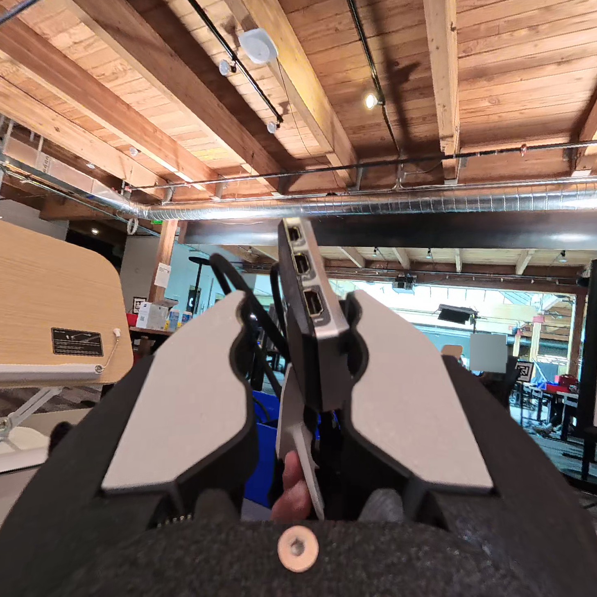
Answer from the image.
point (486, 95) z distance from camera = 10 feet
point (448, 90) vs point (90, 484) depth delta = 9 feet
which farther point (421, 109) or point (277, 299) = point (421, 109)
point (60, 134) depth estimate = 16 feet
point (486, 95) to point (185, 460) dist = 13 feet
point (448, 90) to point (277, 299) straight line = 11 feet
